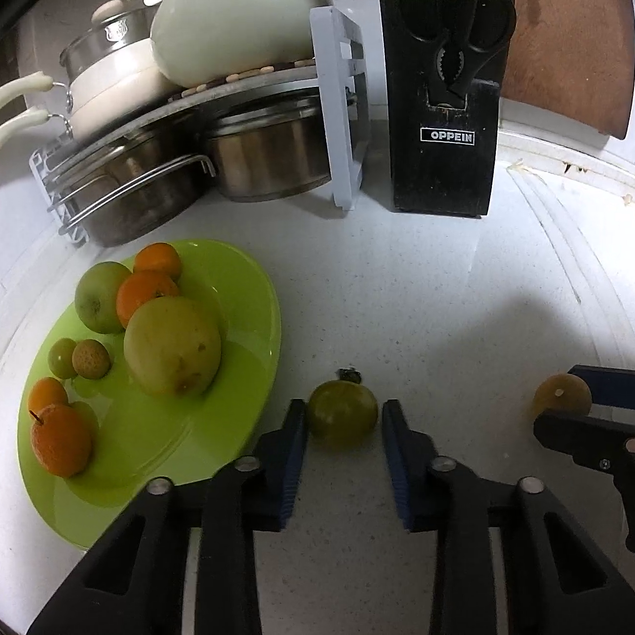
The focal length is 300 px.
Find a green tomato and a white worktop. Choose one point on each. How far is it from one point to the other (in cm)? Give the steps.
Green tomato: at (343, 413), depth ≈ 10.6 cm
White worktop: at (446, 303), depth ≈ 16.6 cm
Difference across the image ≈ 7.4 cm
Depth difference = 16.6 - 10.6 = 6.0 cm
Total distance = √(difference across the image² + depth difference²) = √(7.4² + 6.0²) = 9.5 cm
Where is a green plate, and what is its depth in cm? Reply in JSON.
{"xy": [250, 381], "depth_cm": 12.4}
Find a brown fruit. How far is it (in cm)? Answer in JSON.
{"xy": [560, 398], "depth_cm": 9.9}
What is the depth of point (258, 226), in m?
0.24
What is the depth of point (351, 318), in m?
0.17
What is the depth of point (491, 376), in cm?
13.4
